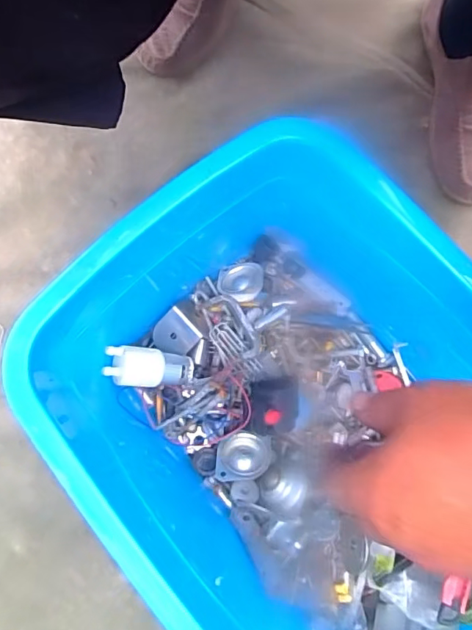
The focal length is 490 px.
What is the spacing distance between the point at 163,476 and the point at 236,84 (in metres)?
0.431

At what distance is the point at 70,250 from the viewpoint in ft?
1.740

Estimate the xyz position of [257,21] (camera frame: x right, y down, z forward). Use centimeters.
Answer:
(2.5, -34.2, 55.3)

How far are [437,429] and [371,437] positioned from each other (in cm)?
29.1

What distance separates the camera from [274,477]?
1.463ft

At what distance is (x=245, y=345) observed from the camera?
49.1 cm

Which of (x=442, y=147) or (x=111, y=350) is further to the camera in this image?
(x=442, y=147)

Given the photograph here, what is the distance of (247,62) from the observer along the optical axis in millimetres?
553

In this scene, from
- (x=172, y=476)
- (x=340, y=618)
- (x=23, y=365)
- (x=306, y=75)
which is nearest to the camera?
(x=23, y=365)

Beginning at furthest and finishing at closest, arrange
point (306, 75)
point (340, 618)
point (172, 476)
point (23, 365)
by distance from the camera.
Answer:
point (306, 75)
point (172, 476)
point (340, 618)
point (23, 365)

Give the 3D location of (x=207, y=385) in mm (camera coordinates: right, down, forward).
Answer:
(-28, 68, 481)

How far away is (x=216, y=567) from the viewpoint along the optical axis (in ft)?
1.472

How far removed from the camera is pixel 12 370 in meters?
0.311

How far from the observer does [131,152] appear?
54.3 cm

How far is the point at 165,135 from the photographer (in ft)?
1.808

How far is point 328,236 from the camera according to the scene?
50.9 centimetres

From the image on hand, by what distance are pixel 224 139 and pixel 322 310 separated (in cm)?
22.7

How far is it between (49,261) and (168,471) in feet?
0.816

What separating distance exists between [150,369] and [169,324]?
60mm

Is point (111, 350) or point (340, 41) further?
point (340, 41)

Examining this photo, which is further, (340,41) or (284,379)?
(340,41)

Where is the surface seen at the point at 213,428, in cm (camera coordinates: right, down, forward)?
(-2.2, 10.8, 48.3)

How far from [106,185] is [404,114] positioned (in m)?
0.343
